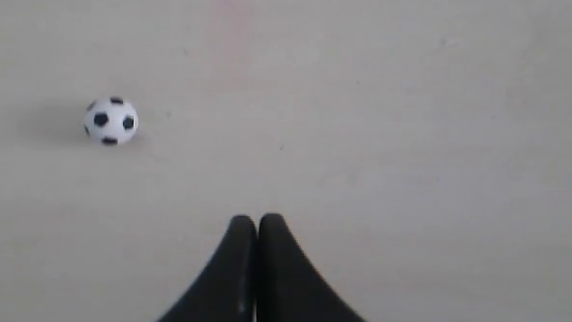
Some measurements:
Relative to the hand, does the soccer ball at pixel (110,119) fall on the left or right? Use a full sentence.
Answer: Relative to my fingers, the soccer ball at pixel (110,119) is on my left.
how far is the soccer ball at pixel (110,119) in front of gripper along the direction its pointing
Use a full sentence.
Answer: Along the gripper's pointing direction, the soccer ball at pixel (110,119) lies ahead of the fingertips by 19.7 centimeters.
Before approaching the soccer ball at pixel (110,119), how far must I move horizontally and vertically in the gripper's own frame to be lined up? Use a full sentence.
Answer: The alignment correction needed for the soccer ball at pixel (110,119) in gripper coordinates is 9.7 centimeters to the left and 3.7 centimeters down.
